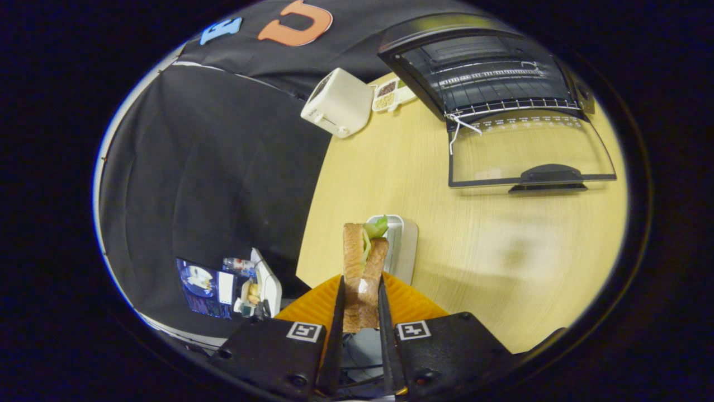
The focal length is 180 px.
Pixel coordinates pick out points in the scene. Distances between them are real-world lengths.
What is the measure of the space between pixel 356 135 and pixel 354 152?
78 millimetres

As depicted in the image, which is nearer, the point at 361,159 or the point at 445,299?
the point at 445,299

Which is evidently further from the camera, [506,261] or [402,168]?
[402,168]

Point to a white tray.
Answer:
(403,246)

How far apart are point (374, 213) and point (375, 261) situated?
248 mm

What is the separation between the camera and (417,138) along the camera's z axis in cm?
35.7

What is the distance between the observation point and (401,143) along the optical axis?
38.8cm

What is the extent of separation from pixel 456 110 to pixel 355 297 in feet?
1.14

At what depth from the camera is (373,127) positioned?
48.8 cm

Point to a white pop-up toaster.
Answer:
(336, 103)

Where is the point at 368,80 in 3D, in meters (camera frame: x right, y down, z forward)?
(0.045, -0.589, 0.602)

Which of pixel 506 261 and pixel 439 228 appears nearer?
pixel 506 261

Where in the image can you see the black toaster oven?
[486,71]

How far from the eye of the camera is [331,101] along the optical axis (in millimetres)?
395

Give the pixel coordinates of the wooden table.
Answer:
(502, 263)

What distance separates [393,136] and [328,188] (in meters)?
0.27

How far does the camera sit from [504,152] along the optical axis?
206mm

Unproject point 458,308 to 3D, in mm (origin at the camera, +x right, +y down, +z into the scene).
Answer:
(147, 180, 183)

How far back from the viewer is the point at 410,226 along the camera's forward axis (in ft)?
0.87

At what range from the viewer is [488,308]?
0.488ft

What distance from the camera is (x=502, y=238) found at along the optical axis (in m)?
0.18
